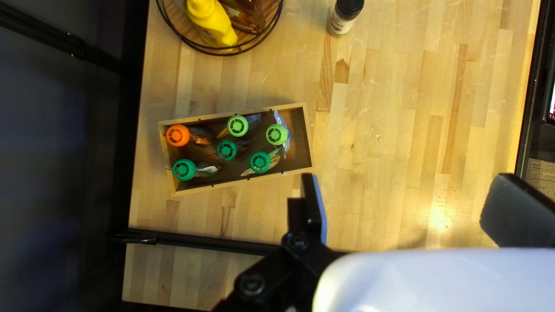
(1) With scissors working up from the picture's bottom, which of the orange cap at 178,134 or the black-topped jar do they reach first?
Solution: the orange cap
(2) Which side of the black-topped jar would I tap, left or right as seen in the image, to move it closer to the orange cap at 178,134?
Solution: right
(3) If the photo were rotated 180 degrees, which side of the orange cap at 178,134 would the black-topped jar be on, right or left?
Solution: left
